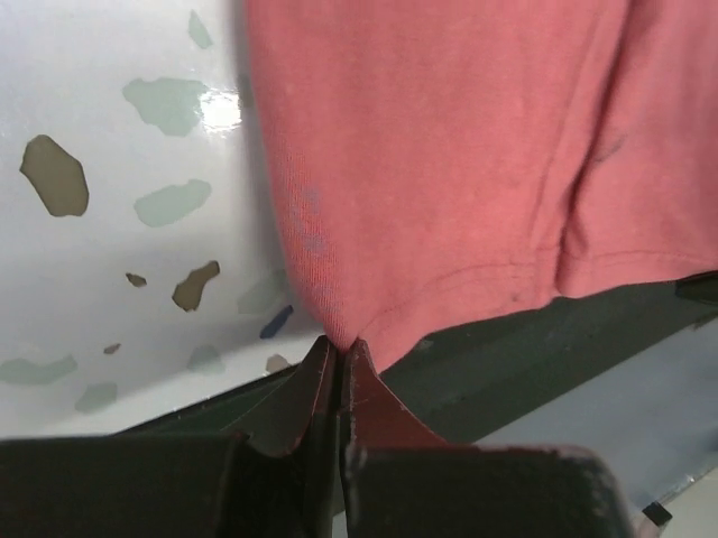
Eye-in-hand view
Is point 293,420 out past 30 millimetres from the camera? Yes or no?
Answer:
yes
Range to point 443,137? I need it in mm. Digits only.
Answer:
151
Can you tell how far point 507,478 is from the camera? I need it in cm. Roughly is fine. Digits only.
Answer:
3
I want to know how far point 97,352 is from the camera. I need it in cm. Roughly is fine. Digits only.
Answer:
13
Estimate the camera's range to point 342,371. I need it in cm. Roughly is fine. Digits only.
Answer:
11
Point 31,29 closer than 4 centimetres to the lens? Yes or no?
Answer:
no
